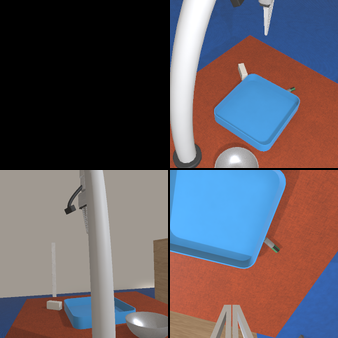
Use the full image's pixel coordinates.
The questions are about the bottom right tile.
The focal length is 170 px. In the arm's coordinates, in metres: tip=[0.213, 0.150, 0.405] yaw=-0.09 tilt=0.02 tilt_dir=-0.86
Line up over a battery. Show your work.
Battery: pixel (271, 244)
Spot straight below the gripper: (229, 205)
Gap right in the picture ~ 0.107 m
Gap up in the picture ~ -0.099 m
Picture right, in the arm's axes = (cos(yaw), sin(yaw)) = (cos(-0.09), sin(-0.09)) = (0.996, -0.090)
Picture up, in the arm's axes = (-sin(yaw), cos(yaw)) = (0.090, 0.996)
Move = gap right * picture right + gap up * picture up = 0.107 * (0.996, -0.090) + (-0.099) * (0.090, 0.996) = (0.098, -0.108) m
Target = tip + move = (0.213, 0.150) + (0.098, -0.108) = (0.311, 0.042) m
Length of the move = sqrt(0.098**2 + (-0.108)**2) = 0.146 m
Already lined up (within 0.02 m)? 0.146 >= 0.02, so no
